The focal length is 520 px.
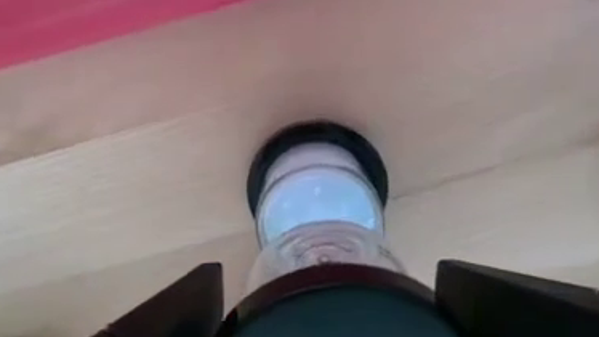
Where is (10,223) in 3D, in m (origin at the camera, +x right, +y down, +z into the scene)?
(-0.102, 0.019, 0.179)

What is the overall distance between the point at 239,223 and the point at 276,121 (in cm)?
3.9

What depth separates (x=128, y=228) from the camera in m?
0.18

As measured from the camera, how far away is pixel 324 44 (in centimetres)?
16.2

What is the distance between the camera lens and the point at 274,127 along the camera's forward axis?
0.17 meters

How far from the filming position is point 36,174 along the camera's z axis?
0.17 meters

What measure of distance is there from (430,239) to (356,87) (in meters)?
0.06

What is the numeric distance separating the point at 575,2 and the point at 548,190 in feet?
0.20

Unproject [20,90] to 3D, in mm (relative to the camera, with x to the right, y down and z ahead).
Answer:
(-89, -25, 164)

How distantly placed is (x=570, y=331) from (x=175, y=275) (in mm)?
146

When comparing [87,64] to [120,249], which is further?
[120,249]

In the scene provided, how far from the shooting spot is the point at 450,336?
80mm

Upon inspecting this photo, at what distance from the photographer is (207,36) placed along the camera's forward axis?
0.527 feet

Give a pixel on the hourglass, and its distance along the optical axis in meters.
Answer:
(329, 272), 0.082 meters

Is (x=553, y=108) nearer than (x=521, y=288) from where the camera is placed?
No

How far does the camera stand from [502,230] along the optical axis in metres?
0.18

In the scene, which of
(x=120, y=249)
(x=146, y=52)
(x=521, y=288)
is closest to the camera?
(x=521, y=288)

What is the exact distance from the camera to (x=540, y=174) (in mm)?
179
